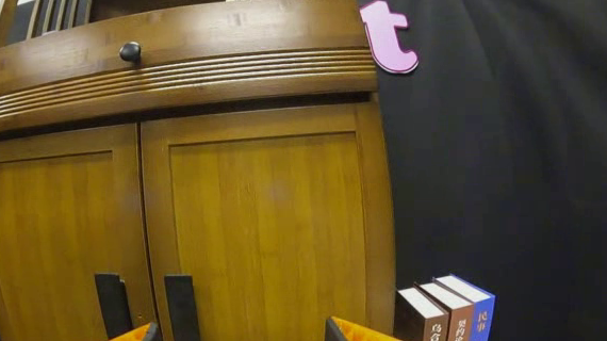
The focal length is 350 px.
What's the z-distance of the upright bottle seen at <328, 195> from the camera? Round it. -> not in the image
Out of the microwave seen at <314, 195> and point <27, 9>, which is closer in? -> no microwave in this image
What depth would a depth sensor at the camera report for the shoe cabinet seen at <174, 200>? Round it. -> 0.36 metres
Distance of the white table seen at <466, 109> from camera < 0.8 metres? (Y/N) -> not in the image
